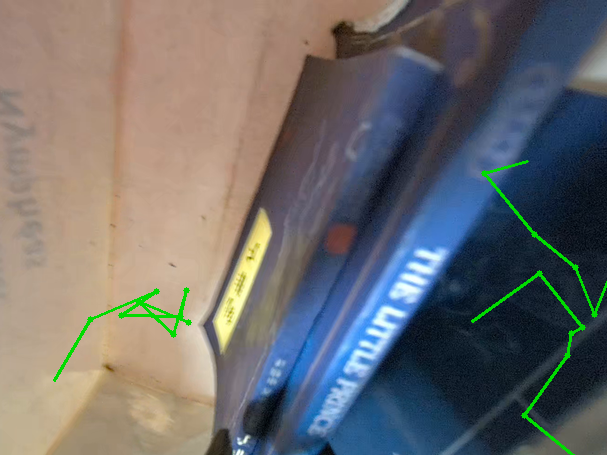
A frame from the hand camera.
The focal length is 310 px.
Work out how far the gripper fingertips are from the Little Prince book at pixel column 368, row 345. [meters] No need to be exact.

0.05 m

